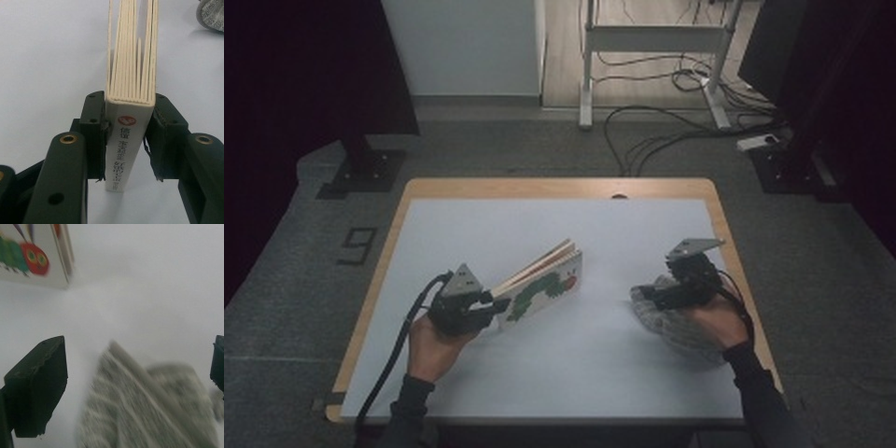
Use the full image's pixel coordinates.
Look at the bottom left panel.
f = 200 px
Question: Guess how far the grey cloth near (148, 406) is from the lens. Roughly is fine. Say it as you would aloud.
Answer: seventeen centimetres

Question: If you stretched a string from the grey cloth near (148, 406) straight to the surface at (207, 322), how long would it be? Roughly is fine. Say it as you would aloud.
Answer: eleven centimetres

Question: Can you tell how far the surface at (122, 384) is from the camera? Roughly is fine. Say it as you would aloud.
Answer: eighteen centimetres

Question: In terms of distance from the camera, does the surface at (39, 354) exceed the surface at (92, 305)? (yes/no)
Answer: no

